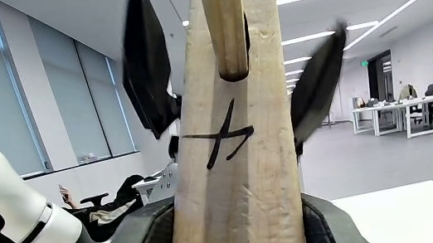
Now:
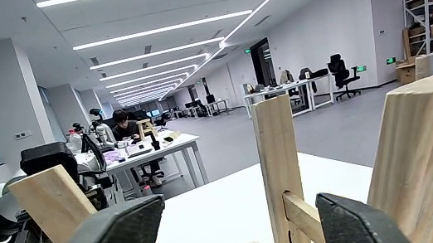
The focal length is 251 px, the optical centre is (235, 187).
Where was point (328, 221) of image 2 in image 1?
on the gripper
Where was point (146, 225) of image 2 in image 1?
on the gripper
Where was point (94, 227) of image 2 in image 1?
on the gripper
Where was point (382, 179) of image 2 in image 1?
moved
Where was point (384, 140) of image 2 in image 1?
moved
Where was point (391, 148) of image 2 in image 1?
moved
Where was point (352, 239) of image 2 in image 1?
on the gripper
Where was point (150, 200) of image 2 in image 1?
on the gripper
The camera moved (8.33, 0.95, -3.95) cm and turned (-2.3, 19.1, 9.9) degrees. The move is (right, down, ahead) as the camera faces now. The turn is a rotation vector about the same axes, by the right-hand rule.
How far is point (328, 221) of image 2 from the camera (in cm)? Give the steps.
In image 1: it moves with the camera, so can't triangulate
Estimated depth: about 8.7 cm
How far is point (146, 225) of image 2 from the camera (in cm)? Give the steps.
In image 1: it moves with the camera, so can't triangulate
Estimated depth: about 8.7 cm
